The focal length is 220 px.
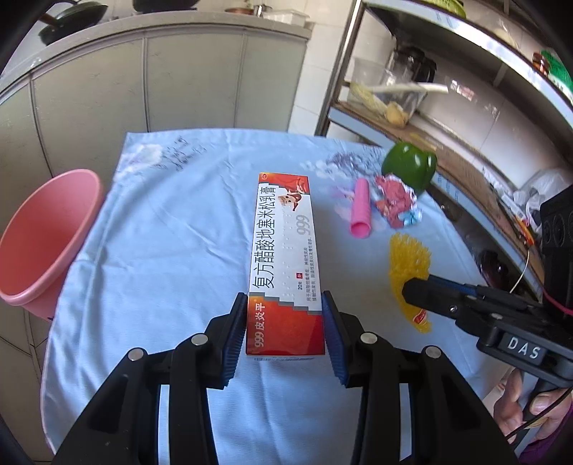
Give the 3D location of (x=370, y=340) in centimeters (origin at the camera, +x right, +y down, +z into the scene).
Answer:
(3.3, 3.8, 7.6)

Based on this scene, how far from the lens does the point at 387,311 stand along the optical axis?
185 millimetres

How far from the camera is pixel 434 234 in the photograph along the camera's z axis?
0.278m

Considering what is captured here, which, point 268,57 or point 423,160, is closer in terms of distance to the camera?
point 423,160

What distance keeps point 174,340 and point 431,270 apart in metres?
0.280

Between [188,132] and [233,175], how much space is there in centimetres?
13.6

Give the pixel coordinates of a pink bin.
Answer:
(46, 233)

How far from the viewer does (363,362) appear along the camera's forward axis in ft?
0.227

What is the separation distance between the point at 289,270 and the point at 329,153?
0.284 meters

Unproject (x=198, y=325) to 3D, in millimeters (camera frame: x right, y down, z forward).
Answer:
(-64, 61, 147)

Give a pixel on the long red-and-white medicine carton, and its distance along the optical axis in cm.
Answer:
(284, 258), 12.8 cm

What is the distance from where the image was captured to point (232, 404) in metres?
0.115

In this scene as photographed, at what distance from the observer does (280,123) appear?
108.5 centimetres

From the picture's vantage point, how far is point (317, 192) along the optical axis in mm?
279

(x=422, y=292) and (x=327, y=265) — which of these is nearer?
(x=422, y=292)

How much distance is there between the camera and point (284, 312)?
110 mm

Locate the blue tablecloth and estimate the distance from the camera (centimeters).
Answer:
(150,258), 17.3 centimeters

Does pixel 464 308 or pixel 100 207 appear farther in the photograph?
pixel 100 207

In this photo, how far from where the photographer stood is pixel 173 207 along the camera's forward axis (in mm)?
215

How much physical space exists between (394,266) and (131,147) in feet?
1.264
